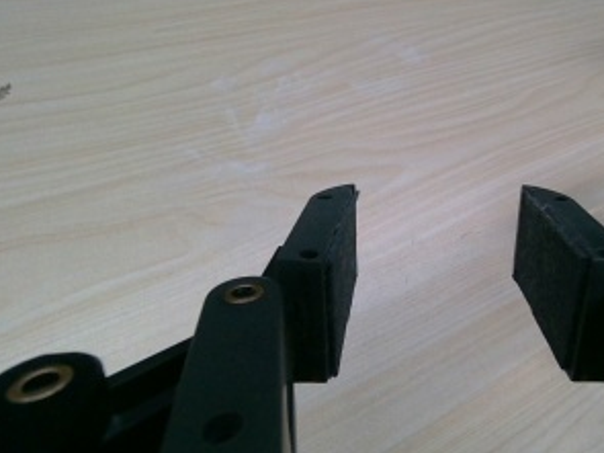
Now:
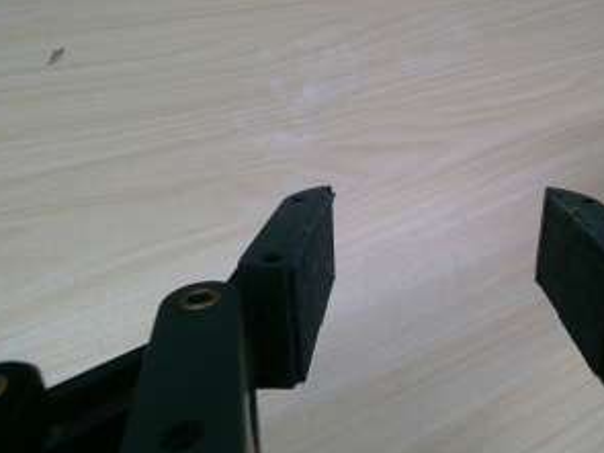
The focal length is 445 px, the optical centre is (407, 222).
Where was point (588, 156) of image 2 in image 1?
[534, 173]
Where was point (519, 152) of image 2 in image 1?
[467, 172]
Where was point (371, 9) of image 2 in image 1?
[324, 36]
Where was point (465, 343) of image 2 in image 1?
[416, 361]
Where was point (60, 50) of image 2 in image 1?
[7, 86]
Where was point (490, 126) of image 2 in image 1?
[440, 147]
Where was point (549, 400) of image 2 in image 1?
[497, 411]
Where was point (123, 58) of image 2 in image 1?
[73, 93]
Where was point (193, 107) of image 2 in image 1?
[145, 140]
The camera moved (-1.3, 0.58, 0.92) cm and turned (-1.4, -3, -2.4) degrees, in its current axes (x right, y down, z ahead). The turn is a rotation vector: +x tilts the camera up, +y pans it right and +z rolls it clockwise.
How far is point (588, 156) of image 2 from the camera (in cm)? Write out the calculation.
Match in image 1: (534, 173)
Lens distortion: small
Without the rotation = (534, 173) rotated by (1.4, 3, 2.4) degrees = (562, 167)
Parallax in x = 562 − 588 = -26 px
Pixels from centre = 562 − 407 = 155 px
Depth = (focal length × move right − pixels from centre × move ahead) ÷ parallax = (445 × (-1.3) − 155 × 0.92) ÷ (-26) = (-578.5 − 142.6) ÷ (-26) = -721.1 ÷ (-26) = 27.7 cm
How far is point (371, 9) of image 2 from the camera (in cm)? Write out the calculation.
Match in image 1: (324, 36)
Lens distortion: small
Without the rotation = (324, 36) rotated by (1.4, 3, 2.4) degrees = (355, 22)
Parallax in x = 355 − 371 = -16 px
Pixels from centre = 355 − 407 = -52 px
Depth = (focal length × move right − pixels from centre × move ahead) ÷ parallax = (445 × (-1.3) − (-52) × 0.92) ÷ (-16) = (-578.5 − (-47.84)) ÷ (-16) = -530.66 ÷ (-16) = 33.2 cm
